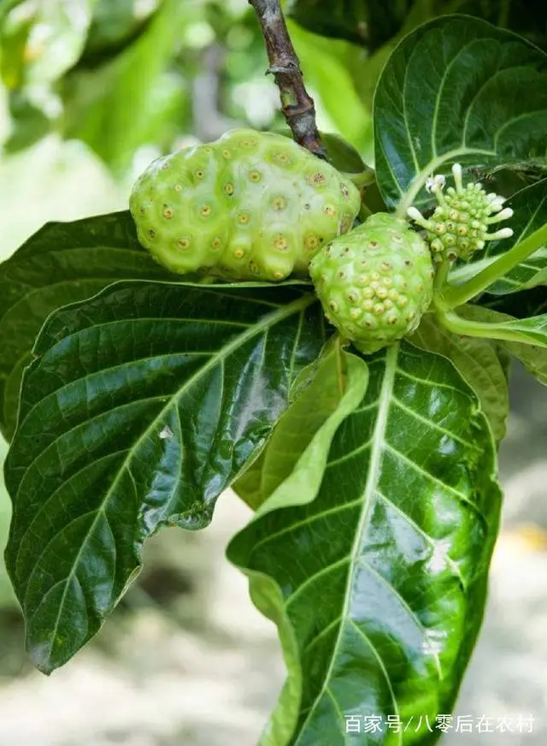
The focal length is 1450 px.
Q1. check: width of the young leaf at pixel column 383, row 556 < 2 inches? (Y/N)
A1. N

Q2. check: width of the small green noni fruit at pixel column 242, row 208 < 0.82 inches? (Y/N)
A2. N

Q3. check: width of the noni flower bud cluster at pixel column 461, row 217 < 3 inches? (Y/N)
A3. Y

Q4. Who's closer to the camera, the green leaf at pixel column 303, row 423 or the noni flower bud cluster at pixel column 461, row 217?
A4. the noni flower bud cluster

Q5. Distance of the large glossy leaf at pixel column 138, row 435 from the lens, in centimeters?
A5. 53.0 centimeters

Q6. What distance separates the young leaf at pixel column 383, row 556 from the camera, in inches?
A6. 19.7 inches

